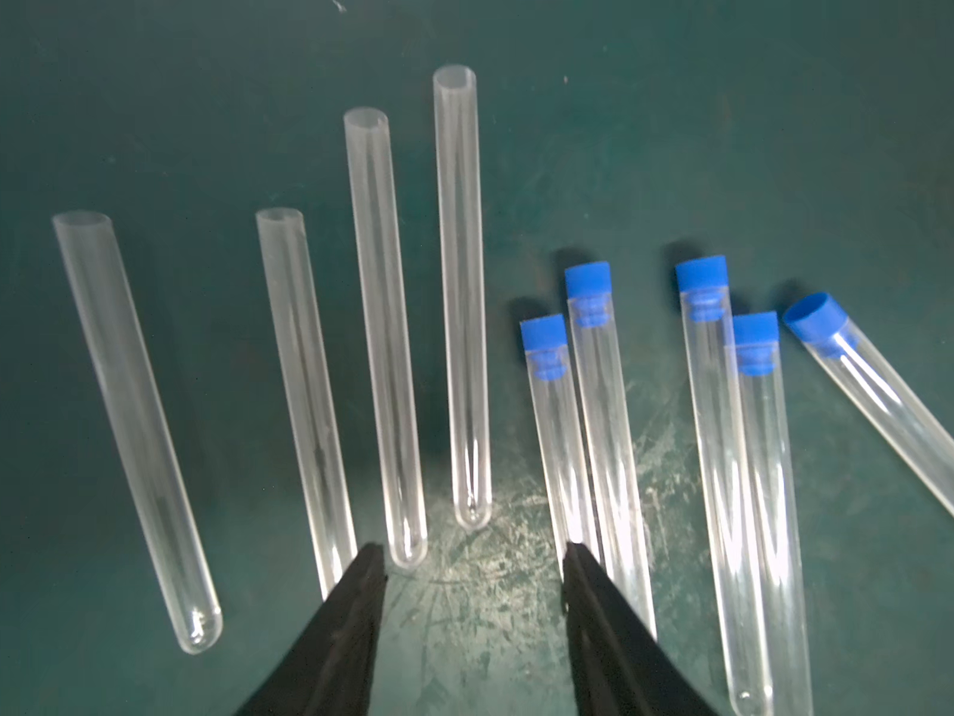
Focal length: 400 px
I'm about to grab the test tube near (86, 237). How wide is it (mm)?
19mm.

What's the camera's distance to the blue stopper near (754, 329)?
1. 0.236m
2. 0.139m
2. 0.139m

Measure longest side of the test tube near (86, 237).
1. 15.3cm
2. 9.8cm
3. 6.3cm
1. 15.3cm

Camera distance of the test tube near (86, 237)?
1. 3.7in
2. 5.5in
2. 5.5in

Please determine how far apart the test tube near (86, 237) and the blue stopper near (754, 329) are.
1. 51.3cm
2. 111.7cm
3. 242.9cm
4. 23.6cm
4. 23.6cm

